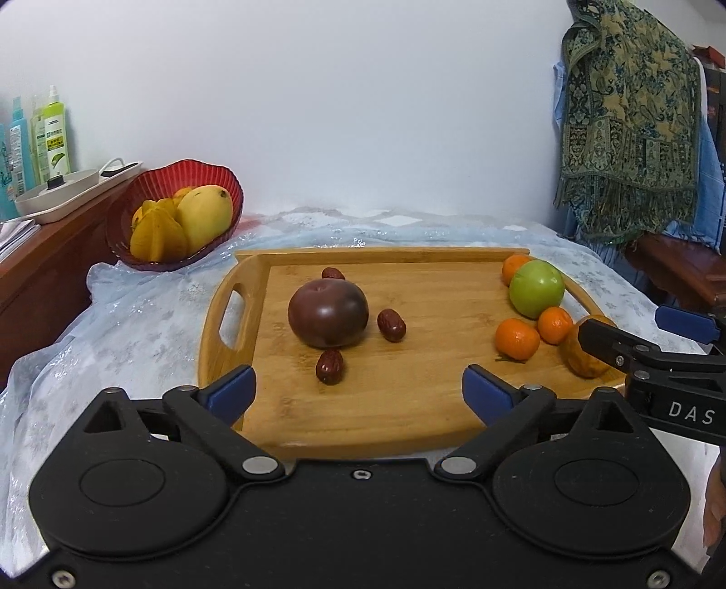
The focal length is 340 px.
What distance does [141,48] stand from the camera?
1.461 feet

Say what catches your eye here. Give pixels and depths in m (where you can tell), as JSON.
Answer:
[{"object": "dark purple round fruit", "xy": [328, 313], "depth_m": 0.257}, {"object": "wooden cabinet", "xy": [50, 267]}, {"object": "green apple", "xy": [537, 288], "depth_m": 0.297}, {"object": "red basket", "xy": [191, 166], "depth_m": 0.491}, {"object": "mango", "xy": [204, 218], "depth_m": 0.395}, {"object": "wooden tray", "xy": [409, 408], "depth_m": 0.227}]

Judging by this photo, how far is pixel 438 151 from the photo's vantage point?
2.165 ft

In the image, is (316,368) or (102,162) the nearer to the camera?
(316,368)

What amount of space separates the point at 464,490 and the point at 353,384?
19.7cm

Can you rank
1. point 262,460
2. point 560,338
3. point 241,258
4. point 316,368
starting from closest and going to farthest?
1. point 262,460
2. point 316,368
3. point 560,338
4. point 241,258

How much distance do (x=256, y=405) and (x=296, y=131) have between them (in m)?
0.55

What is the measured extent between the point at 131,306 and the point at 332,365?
260 millimetres

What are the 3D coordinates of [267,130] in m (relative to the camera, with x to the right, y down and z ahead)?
(-0.182, -0.303, 0.595)

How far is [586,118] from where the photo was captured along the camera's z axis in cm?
58.5

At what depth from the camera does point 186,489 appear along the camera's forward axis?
48mm

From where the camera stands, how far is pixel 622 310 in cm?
35.7

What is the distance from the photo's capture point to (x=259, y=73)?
53.3cm

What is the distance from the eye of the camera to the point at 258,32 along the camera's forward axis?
487 millimetres

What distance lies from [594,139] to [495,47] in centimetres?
29.2

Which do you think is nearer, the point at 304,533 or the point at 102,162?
the point at 304,533

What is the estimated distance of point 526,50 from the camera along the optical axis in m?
0.55

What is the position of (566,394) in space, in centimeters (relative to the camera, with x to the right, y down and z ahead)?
(16.9, 9.0, 23.1)
